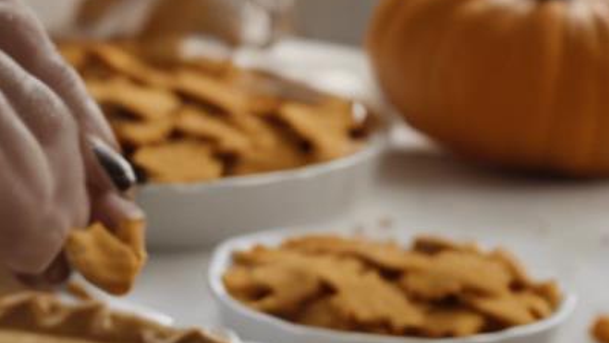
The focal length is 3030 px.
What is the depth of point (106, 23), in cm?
148.6
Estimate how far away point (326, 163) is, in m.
1.323
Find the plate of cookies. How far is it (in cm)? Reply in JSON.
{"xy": [386, 305], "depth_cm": 113.3}
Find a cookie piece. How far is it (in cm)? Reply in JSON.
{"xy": [178, 163], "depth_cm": 129.0}
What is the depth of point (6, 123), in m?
0.933
